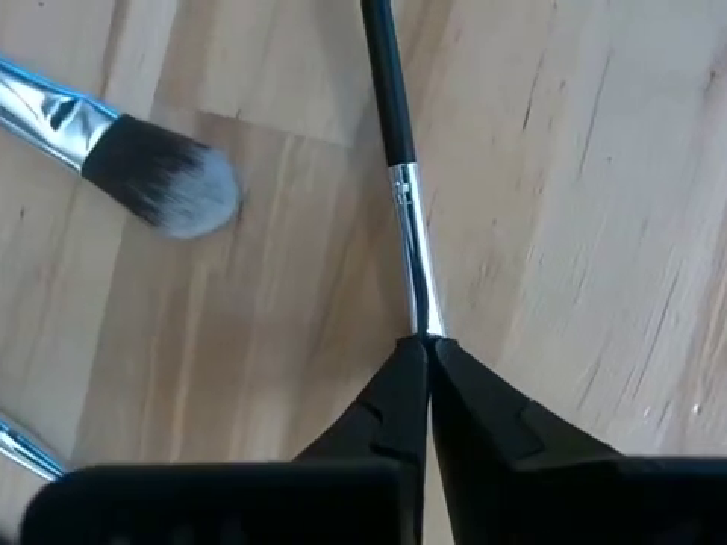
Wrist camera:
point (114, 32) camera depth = 10.6 cm
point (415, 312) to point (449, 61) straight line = 5.6 cm
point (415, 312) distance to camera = 10.7 cm
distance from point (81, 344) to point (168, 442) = 2.9 cm
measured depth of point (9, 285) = 10.8 cm
